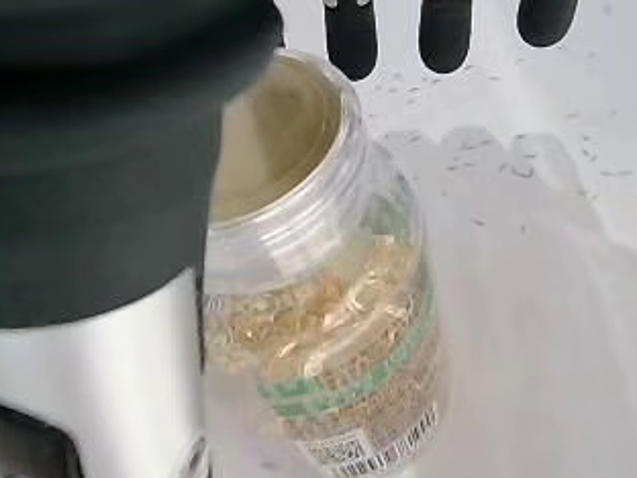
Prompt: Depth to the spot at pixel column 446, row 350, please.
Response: 6.5 inches

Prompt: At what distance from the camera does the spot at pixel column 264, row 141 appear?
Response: 4.0 inches

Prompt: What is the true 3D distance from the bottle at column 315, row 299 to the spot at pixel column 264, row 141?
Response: 1.2 inches

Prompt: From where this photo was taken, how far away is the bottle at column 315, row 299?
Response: 4.5 inches

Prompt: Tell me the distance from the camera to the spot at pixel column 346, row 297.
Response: 4.6 inches

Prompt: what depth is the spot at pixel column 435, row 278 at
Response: 7.1 inches

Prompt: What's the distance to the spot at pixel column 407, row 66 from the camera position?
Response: 9.3 inches

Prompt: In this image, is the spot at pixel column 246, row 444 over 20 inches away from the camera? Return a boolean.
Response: false

